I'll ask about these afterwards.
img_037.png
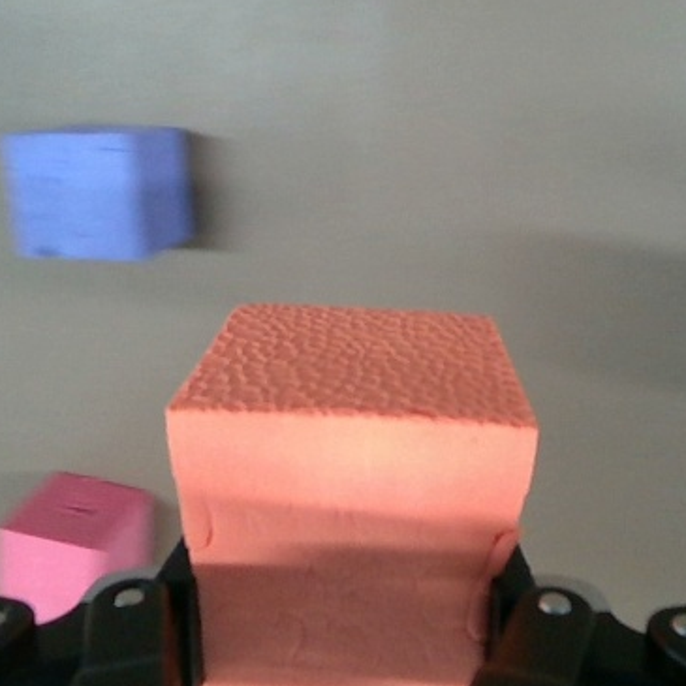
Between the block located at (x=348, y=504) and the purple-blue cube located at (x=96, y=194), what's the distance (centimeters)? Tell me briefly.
Around 26.3 centimetres.
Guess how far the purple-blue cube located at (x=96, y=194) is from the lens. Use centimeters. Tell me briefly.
Maybe 33.1 centimetres.
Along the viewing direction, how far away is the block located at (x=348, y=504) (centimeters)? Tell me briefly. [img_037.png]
Estimated at 11.5 centimetres.
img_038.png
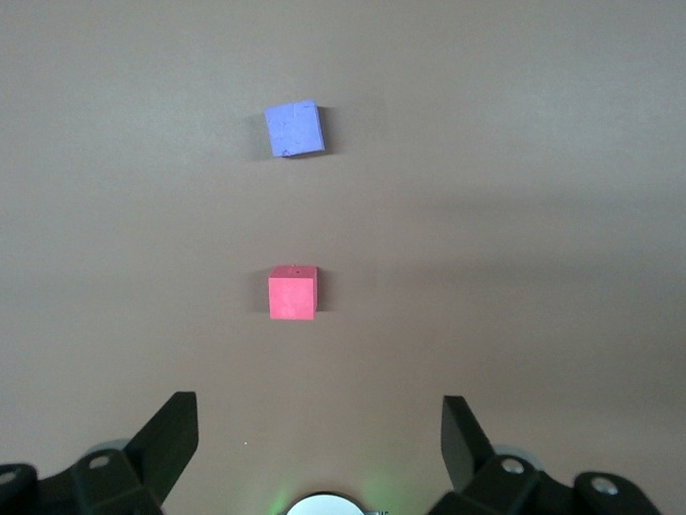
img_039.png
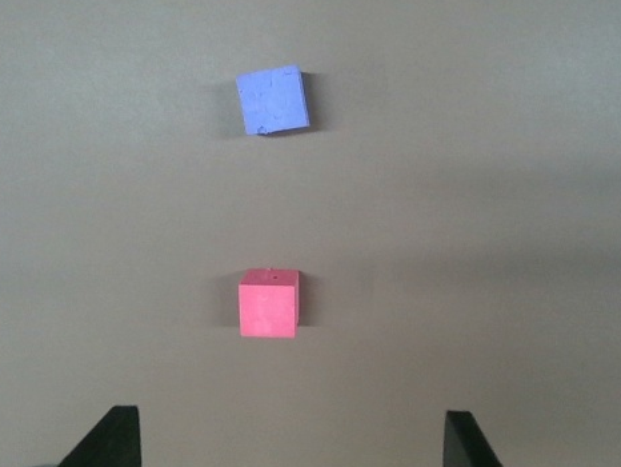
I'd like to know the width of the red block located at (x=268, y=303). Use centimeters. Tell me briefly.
6.4 centimetres, roughly.
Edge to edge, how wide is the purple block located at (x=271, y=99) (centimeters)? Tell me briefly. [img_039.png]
Best guess: 6.4 centimetres.
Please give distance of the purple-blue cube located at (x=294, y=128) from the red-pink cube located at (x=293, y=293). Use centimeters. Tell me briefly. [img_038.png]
21.1 centimetres or so.
